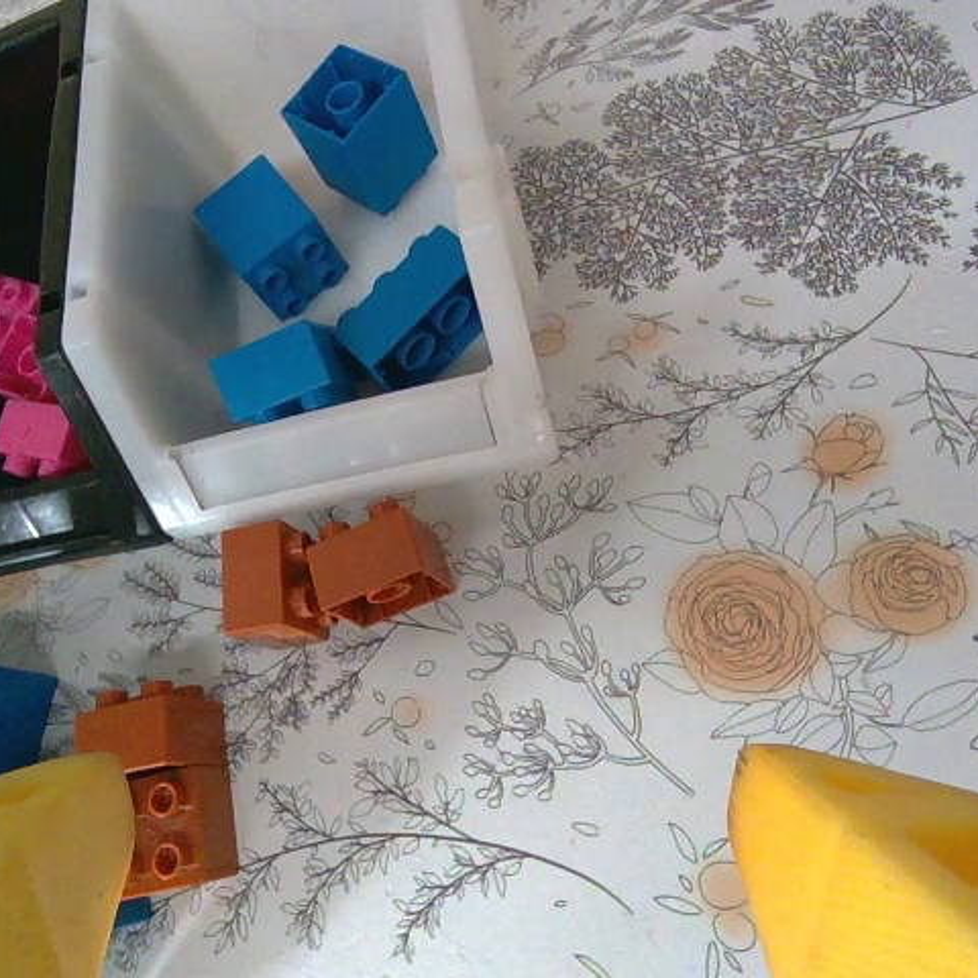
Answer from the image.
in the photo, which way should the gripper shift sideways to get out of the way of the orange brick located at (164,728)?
right
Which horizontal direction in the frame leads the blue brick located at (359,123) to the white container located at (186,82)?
left
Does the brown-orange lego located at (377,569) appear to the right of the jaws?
No.
